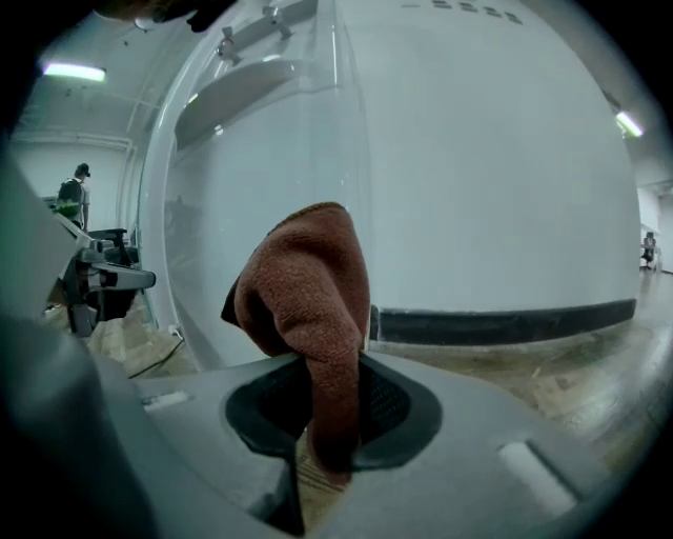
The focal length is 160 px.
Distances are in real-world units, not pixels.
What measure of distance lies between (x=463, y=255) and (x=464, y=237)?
0.119ft

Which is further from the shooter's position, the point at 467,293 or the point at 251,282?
the point at 467,293

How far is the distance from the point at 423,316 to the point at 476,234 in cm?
20.4

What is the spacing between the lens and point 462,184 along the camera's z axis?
24.9cm

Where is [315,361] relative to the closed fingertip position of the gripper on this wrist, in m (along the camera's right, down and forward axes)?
(-0.005, -0.001, -0.024)

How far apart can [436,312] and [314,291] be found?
319 mm

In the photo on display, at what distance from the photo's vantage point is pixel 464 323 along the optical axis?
0.924 ft

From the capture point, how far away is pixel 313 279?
0.302ft

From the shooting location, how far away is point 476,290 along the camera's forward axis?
274mm

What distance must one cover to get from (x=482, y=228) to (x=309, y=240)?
0.353 meters

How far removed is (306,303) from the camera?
0.085 meters

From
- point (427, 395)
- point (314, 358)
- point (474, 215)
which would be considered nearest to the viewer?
point (427, 395)

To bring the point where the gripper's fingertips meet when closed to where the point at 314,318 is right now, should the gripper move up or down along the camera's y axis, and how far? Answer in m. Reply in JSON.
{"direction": "up", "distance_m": 0.026}

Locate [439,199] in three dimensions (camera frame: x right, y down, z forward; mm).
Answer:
(205, -141, 271)

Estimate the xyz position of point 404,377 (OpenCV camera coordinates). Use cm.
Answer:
(3.2, 5.1, 6.4)

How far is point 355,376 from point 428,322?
29.3 cm

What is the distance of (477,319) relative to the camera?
27.3cm

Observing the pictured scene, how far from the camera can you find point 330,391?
82 mm

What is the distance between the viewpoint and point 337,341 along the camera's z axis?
8.4 centimetres

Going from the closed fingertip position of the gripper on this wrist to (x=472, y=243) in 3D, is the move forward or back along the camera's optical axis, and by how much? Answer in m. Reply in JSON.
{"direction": "forward", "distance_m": 0.155}

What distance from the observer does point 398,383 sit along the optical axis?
0.061 meters

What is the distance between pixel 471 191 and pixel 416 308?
27.4 cm

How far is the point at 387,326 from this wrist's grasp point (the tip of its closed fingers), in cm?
26.2

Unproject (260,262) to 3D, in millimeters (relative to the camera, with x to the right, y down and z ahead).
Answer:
(-46, -4, 90)

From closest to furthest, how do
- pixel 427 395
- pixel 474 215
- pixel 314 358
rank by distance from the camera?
1. pixel 427 395
2. pixel 314 358
3. pixel 474 215

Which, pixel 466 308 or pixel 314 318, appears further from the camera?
pixel 466 308

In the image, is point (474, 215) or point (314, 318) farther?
point (474, 215)
